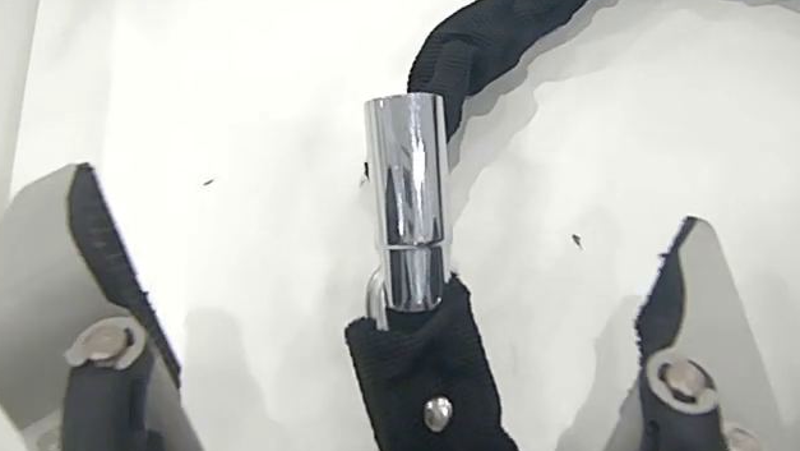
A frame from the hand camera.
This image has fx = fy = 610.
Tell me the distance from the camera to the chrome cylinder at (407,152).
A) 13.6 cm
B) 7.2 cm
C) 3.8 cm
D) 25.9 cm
A
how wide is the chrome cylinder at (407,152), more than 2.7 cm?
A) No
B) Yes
A
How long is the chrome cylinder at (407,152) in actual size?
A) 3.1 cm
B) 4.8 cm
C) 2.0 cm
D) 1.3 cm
B
